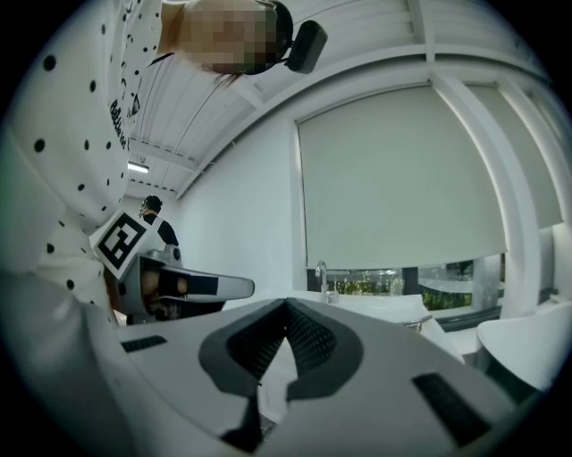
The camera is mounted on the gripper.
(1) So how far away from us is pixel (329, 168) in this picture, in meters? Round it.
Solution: 1.03 m.
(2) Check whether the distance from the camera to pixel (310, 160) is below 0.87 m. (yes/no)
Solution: No.
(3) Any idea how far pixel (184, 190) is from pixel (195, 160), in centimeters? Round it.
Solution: 114 cm.
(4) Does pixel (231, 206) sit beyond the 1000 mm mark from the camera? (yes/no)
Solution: Yes.
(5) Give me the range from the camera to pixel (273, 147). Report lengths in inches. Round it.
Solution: 48 in.
